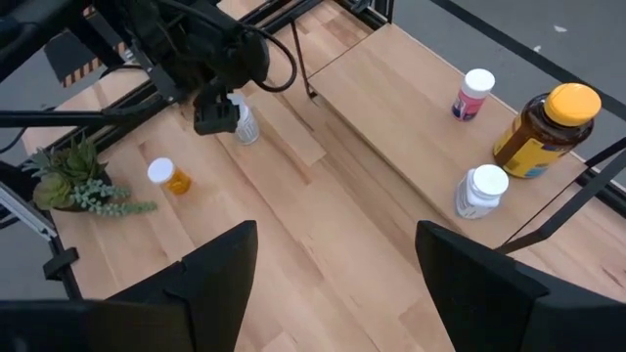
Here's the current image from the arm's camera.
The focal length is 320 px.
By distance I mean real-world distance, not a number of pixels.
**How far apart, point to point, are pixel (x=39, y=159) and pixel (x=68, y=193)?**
7.8cm.

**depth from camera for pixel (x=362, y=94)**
54.9cm.

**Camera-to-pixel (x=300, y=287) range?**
47.8cm.

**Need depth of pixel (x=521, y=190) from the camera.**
44.1cm.

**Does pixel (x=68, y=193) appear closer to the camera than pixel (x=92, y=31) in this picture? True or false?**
True.

